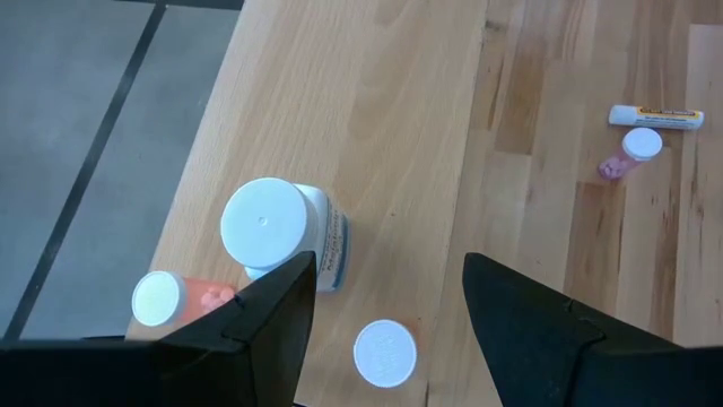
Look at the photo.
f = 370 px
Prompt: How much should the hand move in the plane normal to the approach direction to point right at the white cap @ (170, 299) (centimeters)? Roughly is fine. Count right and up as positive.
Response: [-10, -5]

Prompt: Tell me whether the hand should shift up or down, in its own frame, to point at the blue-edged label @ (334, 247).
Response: down

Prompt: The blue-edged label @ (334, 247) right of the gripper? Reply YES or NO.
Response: NO

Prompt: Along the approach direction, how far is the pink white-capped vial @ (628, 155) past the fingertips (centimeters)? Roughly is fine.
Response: 20

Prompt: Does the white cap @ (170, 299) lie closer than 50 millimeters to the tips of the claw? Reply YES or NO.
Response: NO

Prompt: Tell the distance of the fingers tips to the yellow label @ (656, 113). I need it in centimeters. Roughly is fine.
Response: 37

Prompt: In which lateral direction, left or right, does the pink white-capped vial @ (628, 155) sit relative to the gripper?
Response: right

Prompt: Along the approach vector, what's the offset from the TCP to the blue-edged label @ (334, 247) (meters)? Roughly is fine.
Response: 0.08

